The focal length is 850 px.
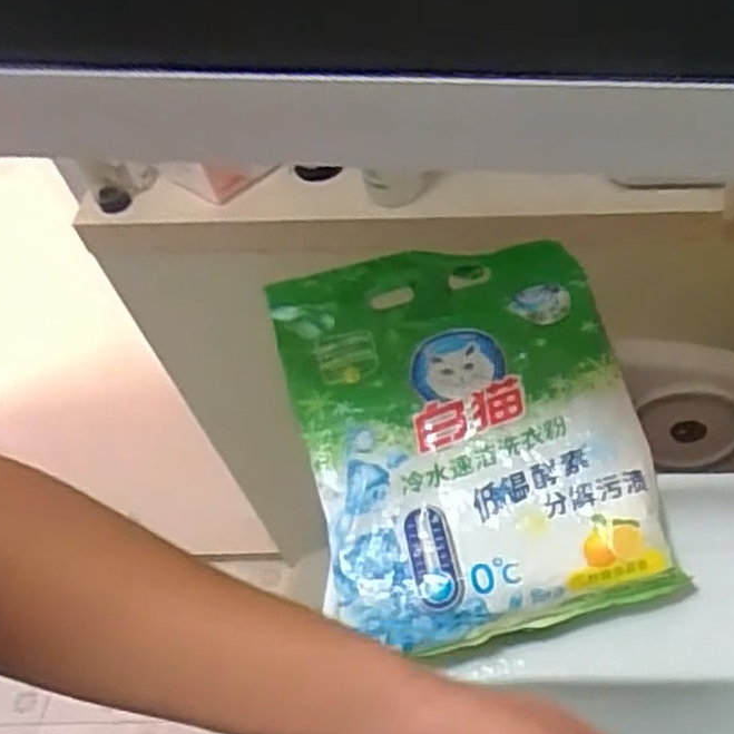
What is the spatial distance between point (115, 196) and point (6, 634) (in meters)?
0.610

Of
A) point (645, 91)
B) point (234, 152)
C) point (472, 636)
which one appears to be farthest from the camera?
point (472, 636)

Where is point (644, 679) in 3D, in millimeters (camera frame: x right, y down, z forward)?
(202, 231, 578)

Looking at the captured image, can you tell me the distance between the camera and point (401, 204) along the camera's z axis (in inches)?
34.28

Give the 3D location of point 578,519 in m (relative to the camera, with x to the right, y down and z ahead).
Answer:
(0.159, 0.116, 0.614)

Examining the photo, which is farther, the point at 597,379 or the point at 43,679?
the point at 597,379

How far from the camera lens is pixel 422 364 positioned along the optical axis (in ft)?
2.250

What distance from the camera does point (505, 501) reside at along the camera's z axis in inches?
24.87

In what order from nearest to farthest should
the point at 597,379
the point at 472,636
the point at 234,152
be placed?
the point at 234,152, the point at 472,636, the point at 597,379

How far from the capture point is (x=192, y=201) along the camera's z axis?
3.076ft

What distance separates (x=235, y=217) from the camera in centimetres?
91.7

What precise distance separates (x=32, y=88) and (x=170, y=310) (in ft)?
1.816

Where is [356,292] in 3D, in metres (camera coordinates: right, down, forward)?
(-0.002, -0.060, 0.740)

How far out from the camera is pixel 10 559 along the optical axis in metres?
0.407

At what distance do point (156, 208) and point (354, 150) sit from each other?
0.539m

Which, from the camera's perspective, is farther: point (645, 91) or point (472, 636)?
point (472, 636)

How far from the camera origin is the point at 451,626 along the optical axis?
59.9cm

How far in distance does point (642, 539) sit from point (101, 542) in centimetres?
37.3

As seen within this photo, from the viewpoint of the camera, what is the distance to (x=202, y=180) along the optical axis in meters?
0.925

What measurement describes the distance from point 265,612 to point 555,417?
1.060 ft

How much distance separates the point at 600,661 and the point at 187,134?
0.436 metres

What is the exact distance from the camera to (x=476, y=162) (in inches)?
17.14

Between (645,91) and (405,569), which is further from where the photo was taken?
(405,569)
